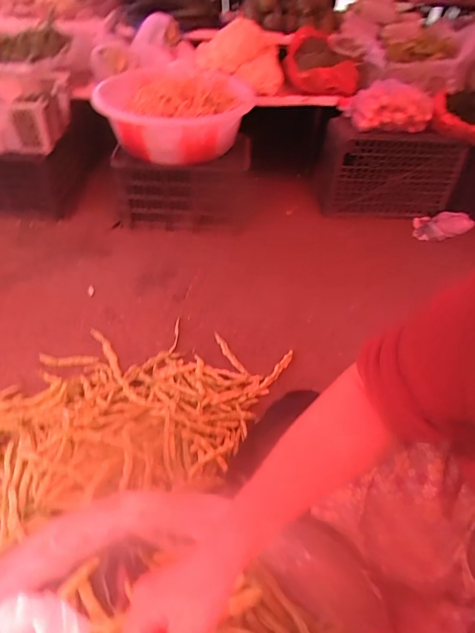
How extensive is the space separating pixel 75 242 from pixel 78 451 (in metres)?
0.860

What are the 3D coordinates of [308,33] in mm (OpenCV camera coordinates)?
(340, -1352, 1913)

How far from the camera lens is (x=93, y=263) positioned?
1.372 meters

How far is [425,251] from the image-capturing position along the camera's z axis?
65.21 inches

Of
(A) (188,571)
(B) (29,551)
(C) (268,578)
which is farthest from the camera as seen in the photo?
(C) (268,578)

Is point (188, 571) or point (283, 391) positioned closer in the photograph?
point (188, 571)

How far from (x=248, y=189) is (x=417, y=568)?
129.8 centimetres

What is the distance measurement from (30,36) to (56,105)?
28.1cm

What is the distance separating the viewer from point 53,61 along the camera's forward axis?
1.408 metres

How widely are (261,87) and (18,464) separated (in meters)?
1.503

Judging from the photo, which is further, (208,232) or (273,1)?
(273,1)

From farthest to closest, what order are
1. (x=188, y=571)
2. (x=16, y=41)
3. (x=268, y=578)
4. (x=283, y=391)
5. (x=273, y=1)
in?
(x=273, y=1) > (x=16, y=41) > (x=283, y=391) > (x=268, y=578) > (x=188, y=571)

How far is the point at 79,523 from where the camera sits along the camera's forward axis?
469 millimetres

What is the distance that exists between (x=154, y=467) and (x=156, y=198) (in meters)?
0.938

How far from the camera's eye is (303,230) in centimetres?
162.7

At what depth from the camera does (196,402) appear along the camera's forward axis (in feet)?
3.149

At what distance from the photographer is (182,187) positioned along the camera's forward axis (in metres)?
1.377

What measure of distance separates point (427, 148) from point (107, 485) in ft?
5.187

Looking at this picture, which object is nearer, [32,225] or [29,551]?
[29,551]

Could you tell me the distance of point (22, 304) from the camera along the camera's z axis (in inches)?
48.93

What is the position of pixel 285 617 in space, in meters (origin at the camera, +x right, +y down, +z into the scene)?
(0.056, 0.355, 0.473)

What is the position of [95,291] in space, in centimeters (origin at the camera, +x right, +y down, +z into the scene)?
(-44.7, -7.8, 126.5)

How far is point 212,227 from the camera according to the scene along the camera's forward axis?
1483 millimetres
